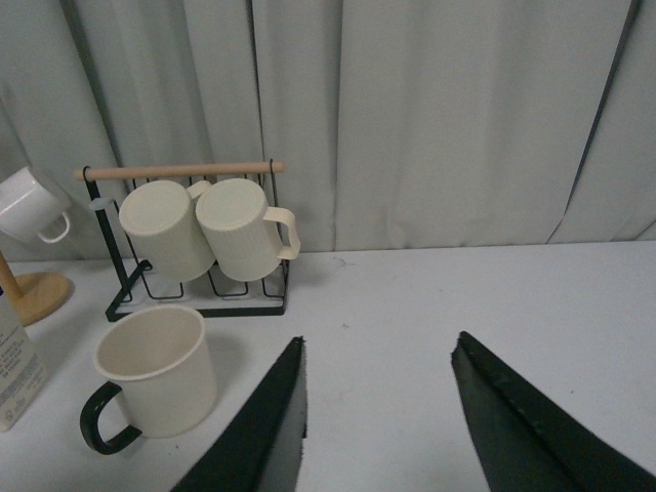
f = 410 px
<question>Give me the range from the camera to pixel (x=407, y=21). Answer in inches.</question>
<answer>17.4 inches</answer>
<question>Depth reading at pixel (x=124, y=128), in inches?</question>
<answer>20.3 inches</answer>
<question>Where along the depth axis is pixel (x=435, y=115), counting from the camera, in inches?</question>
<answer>19.9 inches</answer>
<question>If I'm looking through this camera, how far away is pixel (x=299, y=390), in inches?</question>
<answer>3.4 inches</answer>
